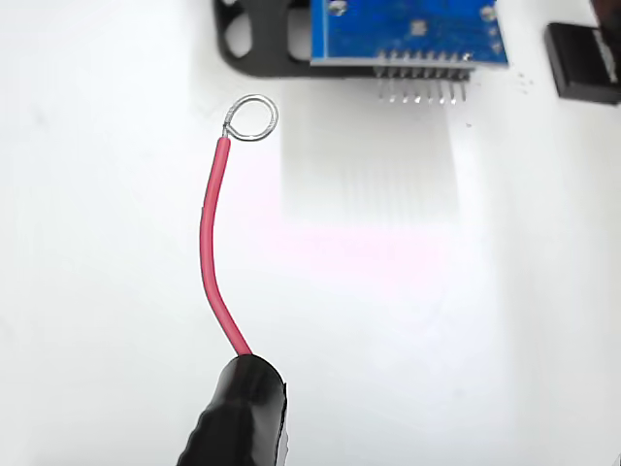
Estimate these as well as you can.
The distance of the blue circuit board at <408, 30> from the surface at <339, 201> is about 3.8 inches.
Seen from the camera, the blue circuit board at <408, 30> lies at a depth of 11.1 inches.
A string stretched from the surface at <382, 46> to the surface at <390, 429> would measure 6.6 inches.
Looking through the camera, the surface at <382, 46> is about 10.9 inches away.
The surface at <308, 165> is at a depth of 13.5 inches.
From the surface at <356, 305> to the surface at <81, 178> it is 6.4 inches.
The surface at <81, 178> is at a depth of 13.4 inches.
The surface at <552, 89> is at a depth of 14.6 inches.
